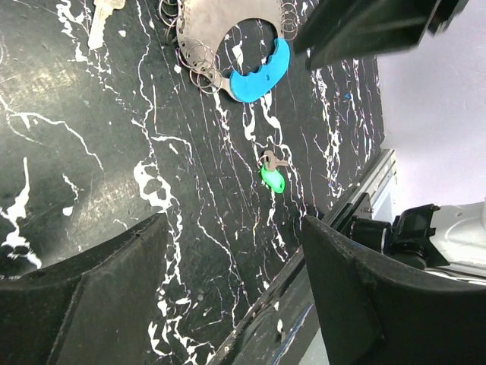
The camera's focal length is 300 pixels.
Input: Toward which side of the frame must the small silver key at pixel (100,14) be moved to get to the bright green tag? Choose left or right.
A) right B) left
Output: A) right
Input: Ignoring horizontal offset, is the bright green tag down or up from the small silver key in the frame?
A) up B) down
Output: B) down
Input: If the small silver key were pushed to the bright green tag, would it move closer to the viewer or farther from the viewer?
A) farther B) closer
Output: A) farther
